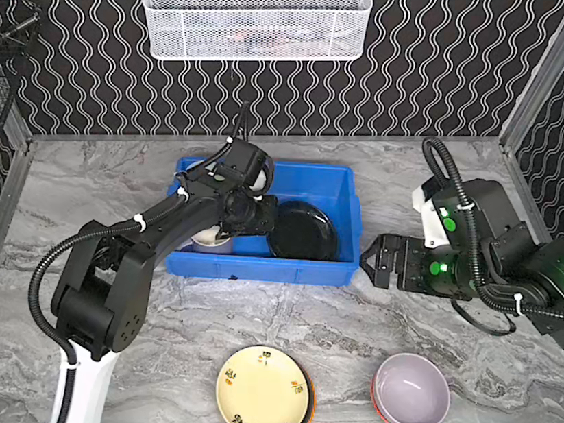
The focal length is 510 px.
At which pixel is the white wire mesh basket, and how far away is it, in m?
(319, 23), 0.963 m
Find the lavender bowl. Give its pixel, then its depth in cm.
(410, 393), 83.1 cm
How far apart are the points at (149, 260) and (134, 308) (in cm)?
6.1
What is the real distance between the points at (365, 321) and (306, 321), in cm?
10.9
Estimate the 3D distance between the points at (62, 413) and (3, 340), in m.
0.375
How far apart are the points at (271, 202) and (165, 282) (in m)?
0.270
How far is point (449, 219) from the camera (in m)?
0.521
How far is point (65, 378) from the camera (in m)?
0.601
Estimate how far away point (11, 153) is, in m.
1.249
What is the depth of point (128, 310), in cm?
55.6
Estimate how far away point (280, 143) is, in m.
1.225
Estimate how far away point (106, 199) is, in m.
1.114
